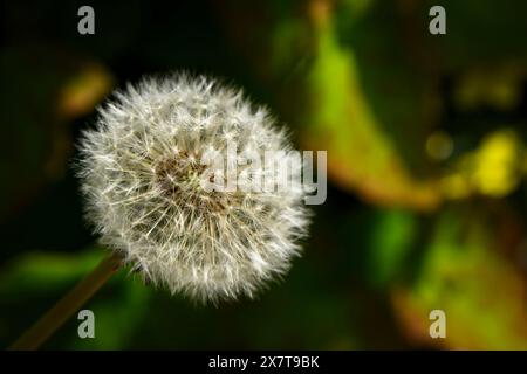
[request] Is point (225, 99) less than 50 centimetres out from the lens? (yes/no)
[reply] yes
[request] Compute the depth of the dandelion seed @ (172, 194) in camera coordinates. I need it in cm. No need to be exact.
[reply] about 20 centimetres
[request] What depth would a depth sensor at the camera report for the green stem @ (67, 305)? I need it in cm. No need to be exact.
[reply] about 20 centimetres
